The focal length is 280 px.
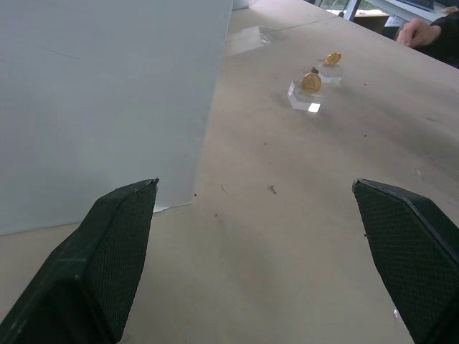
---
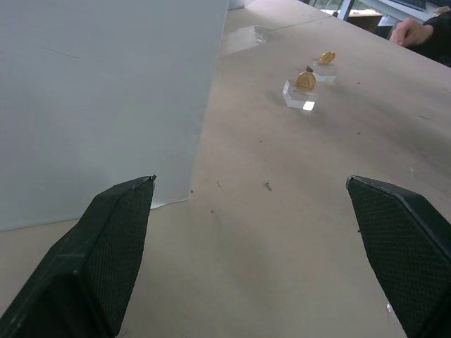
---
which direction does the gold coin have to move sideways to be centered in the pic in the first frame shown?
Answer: left
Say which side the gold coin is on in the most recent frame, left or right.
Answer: right
